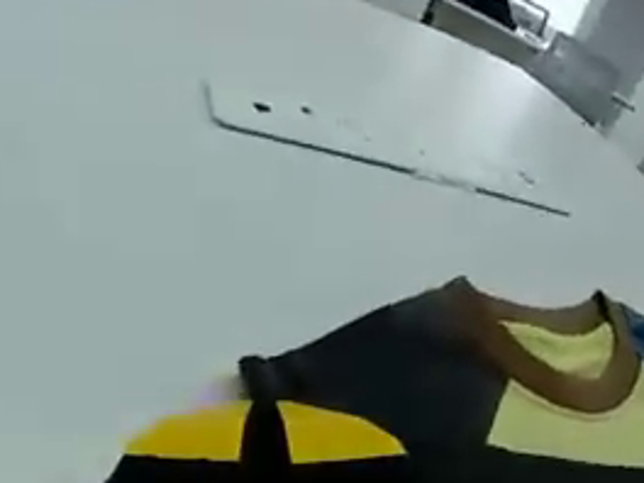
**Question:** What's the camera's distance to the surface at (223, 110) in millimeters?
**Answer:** The surface at (223, 110) sits about 268 mm away.

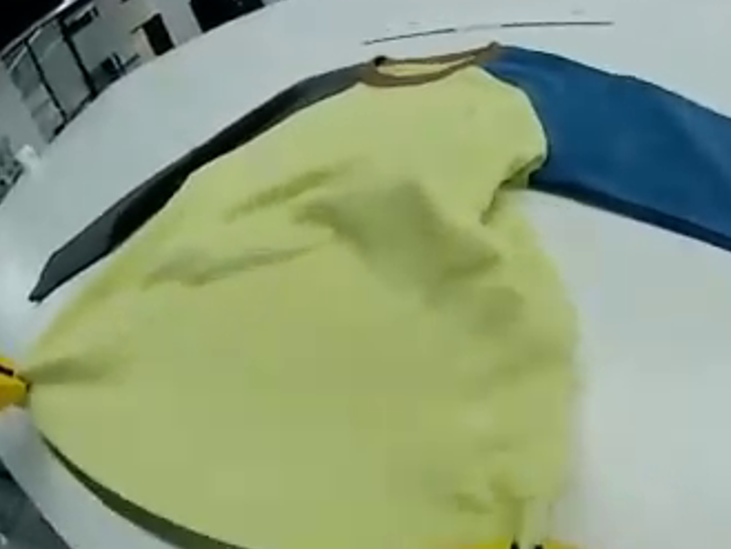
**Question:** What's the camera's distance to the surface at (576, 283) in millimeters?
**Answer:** The surface at (576, 283) sits about 191 mm away.

